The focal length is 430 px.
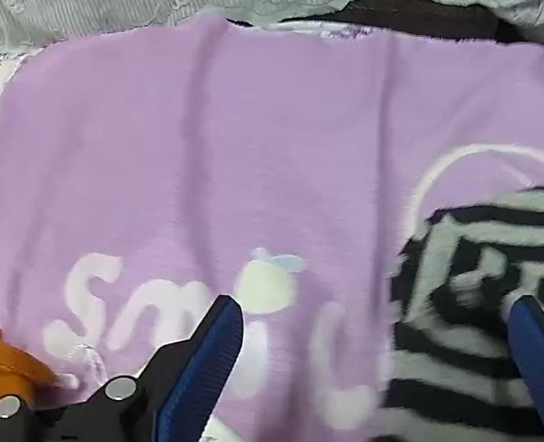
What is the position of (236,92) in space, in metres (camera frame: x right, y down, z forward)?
(-0.031, -0.102, 0.335)

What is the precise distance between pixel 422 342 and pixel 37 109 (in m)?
0.42

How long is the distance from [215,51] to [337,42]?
0.383 ft

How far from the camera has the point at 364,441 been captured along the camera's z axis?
16.1cm

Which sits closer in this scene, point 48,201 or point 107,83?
point 48,201

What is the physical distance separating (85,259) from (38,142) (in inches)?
6.89

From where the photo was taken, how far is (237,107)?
32.2cm

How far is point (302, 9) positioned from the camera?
1.634 ft

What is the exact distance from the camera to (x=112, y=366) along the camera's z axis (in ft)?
0.62

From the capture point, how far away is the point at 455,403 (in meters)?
0.14

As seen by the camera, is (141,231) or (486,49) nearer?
(141,231)

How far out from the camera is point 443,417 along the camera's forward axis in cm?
13.5

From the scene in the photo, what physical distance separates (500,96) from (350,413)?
0.27m

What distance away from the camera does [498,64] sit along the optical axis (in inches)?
12.82

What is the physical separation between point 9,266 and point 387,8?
0.48 meters

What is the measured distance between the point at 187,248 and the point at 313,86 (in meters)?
0.17

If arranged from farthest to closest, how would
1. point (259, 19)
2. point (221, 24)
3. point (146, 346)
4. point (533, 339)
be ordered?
1. point (259, 19)
2. point (221, 24)
3. point (146, 346)
4. point (533, 339)

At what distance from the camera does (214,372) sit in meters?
0.10

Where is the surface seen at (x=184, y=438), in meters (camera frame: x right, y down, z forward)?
(-0.021, 0.045, 0.081)

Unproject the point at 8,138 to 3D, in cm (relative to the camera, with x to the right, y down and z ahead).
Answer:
(-27.7, -7.5, 37.6)

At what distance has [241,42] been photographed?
39.0 cm

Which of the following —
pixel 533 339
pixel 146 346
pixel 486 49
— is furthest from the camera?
pixel 486 49

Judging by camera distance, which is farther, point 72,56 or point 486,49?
point 72,56
